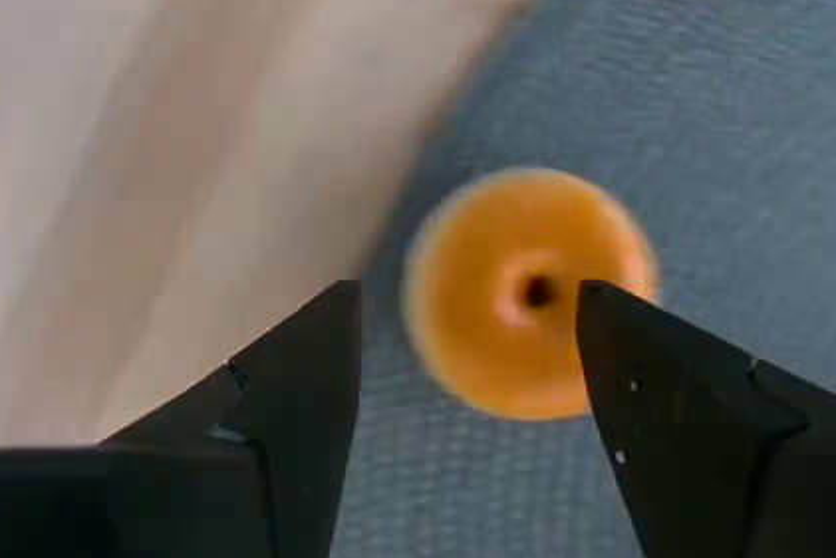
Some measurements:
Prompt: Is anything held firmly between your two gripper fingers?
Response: No, nothing appears to be gripped yet

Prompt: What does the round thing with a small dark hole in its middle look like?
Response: An orange ring, like a toy donut

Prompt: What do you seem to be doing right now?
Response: Reaching to grasp a small object

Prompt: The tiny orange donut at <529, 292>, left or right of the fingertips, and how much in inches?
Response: 0.4 inches to the right

